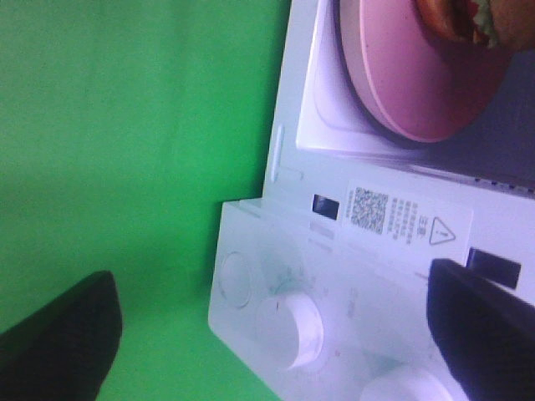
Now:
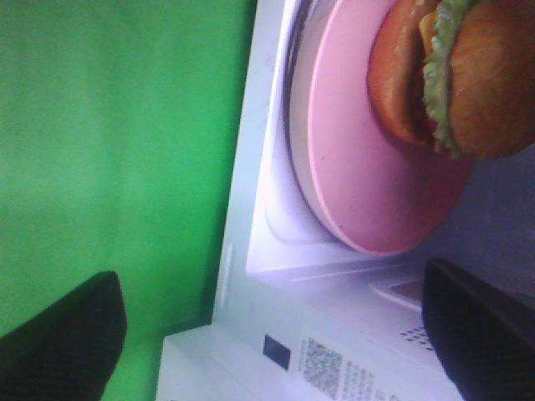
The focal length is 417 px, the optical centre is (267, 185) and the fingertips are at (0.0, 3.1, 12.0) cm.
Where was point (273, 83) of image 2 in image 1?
out of view
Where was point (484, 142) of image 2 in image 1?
[522, 26]
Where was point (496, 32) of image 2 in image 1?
out of view
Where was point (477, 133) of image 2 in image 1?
[516, 15]
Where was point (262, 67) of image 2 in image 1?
out of view
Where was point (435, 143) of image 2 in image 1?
[474, 31]
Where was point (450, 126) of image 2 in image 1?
[491, 9]
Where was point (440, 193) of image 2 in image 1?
[473, 97]
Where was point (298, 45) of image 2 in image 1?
out of view
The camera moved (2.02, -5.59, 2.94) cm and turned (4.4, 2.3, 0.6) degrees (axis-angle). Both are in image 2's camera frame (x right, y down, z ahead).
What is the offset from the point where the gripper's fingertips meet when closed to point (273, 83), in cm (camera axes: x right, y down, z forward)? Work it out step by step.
Match in image 1: out of view, so can't triangulate
Depth by eye ≈ 24.3 cm
Right of the camera = (x − centre x) × depth ÷ focal length = (273 − 267) × 24.3 ÷ 417 = 0.3 cm
Down from the camera = (y − centre y) × depth ÷ focal length = (83 − 185) × 24.3 ÷ 417 = -5.9 cm
From the fingertips = (right, down, depth) − fingertips = (0.3, -5.9, 24.3) − (0.0, 3.1, 12.0) = (0.3, -9.0, 12.3) cm
Between the fingers? no
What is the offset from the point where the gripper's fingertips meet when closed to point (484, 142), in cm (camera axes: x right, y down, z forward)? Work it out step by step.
Match in image 1: (522, 26)
Lens distortion: small
Corrected for the turn = (522, 26) rotated by (-4.4, -2.3, -0.6) degrees = (492, 62)
Shift in y = 62 − 142 = -80 px
Pixels from centre = 62 − 185 = -123 px
Depth = (focal length × move down − pixels from centre × move ahead) ÷ shift = (417 × (-5.59) − (-123) × 2.94) ÷ (-80) = (-2331.03 − (-361.62)) ÷ (-80) = -1969.41 ÷ (-80) = 24.6 cm
Right of the camera ≈ 12.6 cm
Down from the camera ≈ -2.5 cm
From the fingertips = (right, down, depth) − fingertips = (12.6, -2.5, 24.6) − (0.0, 3.1, 12.0) = (12.6, -5.6, 12.6) cm
Between the fingers? no
